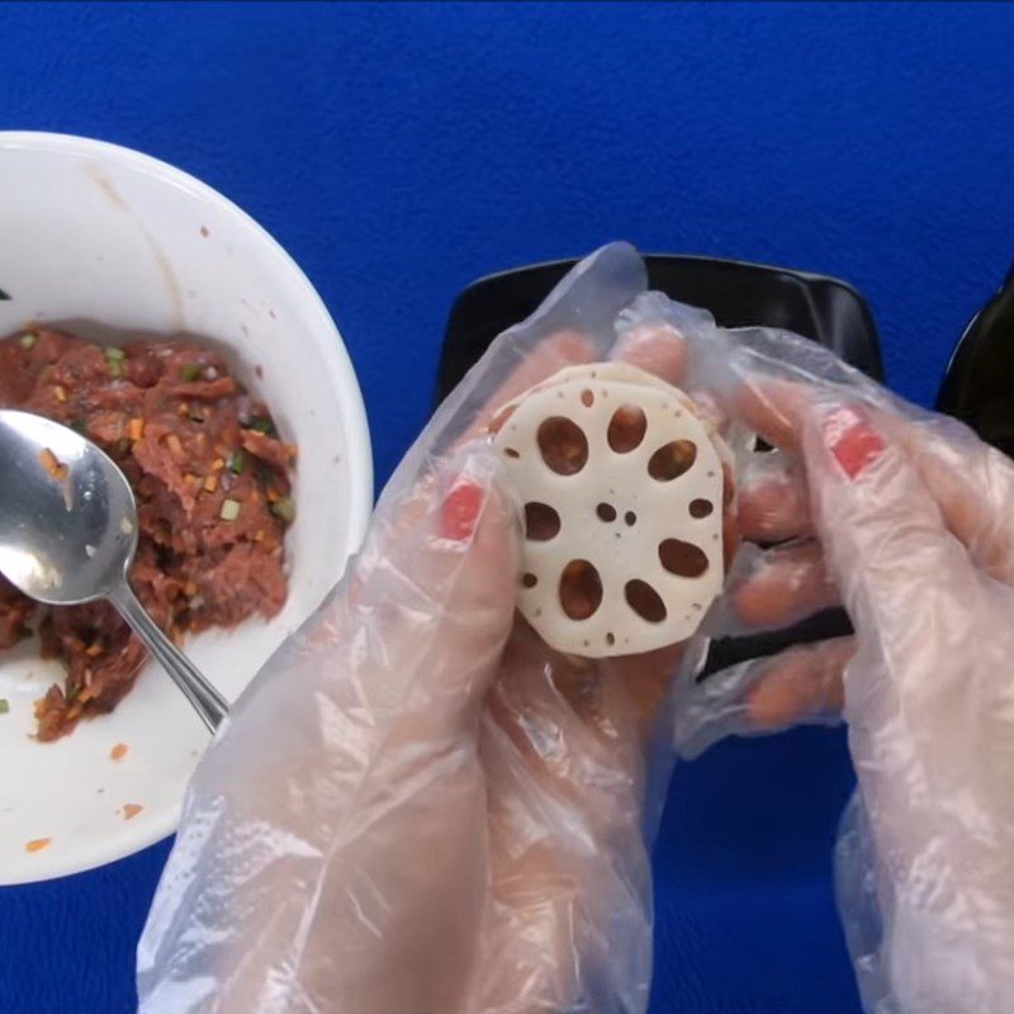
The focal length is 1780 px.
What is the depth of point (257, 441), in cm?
48.5
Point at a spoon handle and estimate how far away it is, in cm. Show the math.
Position in the image: (171, 658)
Opposite edges: (115, 588), (221, 721)
Apparent size = sqrt((221 - 115)**2 + (721 - 588)**2) = 170 px
True size ~ 4.4 cm
Depth = focal length * true size / apparent size = 1780 * 4.4 / 170 = 46.1 cm
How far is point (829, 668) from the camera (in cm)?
47.1
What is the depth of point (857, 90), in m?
0.549
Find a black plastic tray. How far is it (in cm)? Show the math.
Position in the image: (728, 308)
Opposite edges: (484, 278), (880, 377)
Apparent size = sqrt((880 - 484)**2 + (377 - 278)**2) = 408 px
True size ~ 11.5 cm
Depth = focal length * true size / apparent size = 1780 * 11.5 / 408 = 50.2 cm
